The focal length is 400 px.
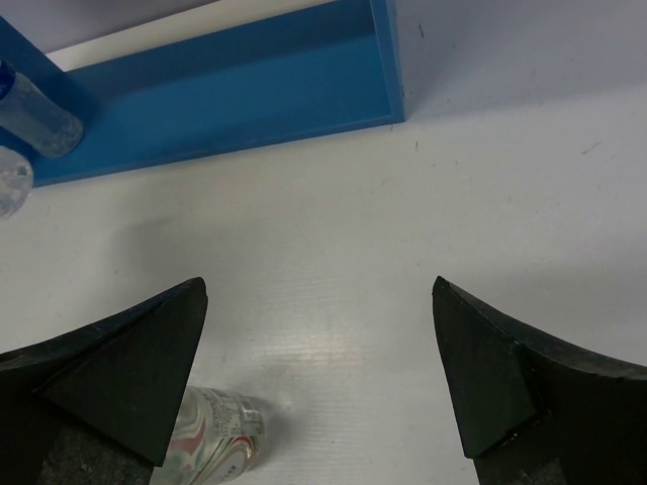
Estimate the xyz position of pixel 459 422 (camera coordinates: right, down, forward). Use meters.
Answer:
(0.038, 0.054, 0.116)

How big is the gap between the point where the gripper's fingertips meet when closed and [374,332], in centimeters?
19.2

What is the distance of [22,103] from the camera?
446 millimetres

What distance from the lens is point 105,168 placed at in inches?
19.11

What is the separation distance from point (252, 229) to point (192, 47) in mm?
301

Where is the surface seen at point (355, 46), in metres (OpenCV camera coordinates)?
(0.027, -0.220, 0.450)

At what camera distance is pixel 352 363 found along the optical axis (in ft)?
1.060

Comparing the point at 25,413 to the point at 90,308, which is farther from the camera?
the point at 90,308

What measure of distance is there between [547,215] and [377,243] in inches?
5.61

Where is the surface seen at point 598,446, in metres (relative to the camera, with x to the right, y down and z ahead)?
(0.040, 0.030, 0.058)

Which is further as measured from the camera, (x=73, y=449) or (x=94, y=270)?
(x=94, y=270)

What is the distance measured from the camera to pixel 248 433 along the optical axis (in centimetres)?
28.1

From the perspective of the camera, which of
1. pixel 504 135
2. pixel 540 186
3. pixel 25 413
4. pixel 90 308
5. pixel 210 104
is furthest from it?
pixel 210 104

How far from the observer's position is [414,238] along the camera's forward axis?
1.149 ft

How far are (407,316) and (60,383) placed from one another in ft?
0.919

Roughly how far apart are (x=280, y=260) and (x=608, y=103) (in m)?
0.328

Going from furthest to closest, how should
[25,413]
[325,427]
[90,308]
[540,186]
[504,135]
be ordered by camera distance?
[90,308] > [504,135] > [540,186] > [325,427] > [25,413]

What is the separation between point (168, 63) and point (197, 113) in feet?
0.390

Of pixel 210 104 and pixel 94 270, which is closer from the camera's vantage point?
pixel 94 270

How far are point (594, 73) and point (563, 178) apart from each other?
11.8 cm

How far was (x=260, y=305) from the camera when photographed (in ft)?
1.198

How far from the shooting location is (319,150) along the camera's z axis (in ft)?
1.367

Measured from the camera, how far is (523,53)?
397 millimetres

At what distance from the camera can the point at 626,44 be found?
36.9 cm

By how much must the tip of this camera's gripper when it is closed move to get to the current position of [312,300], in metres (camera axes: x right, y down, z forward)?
(-0.011, 0.035, 0.204)

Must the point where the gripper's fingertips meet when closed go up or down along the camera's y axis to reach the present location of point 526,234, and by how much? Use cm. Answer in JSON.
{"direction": "up", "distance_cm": 2.3}

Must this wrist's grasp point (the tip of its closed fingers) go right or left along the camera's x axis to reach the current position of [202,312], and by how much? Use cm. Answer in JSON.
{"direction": "left", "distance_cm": 4.2}
